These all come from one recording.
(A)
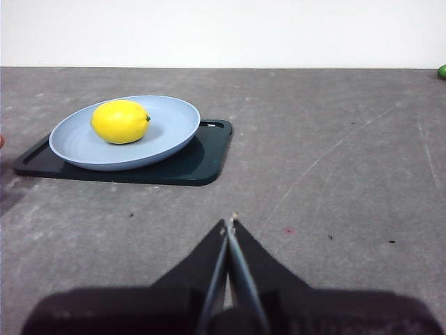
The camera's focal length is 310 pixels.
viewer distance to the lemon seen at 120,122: 39.8 cm.
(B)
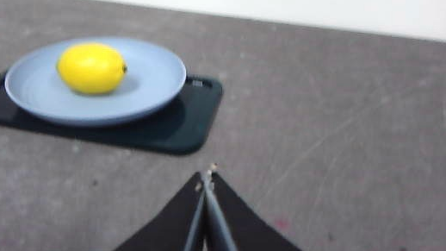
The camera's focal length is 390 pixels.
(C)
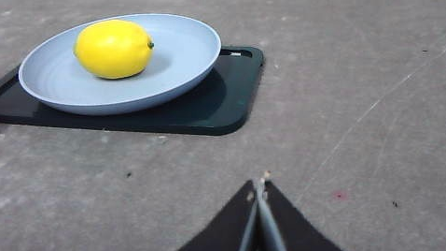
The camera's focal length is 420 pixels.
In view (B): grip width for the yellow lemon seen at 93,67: 7.3 cm.
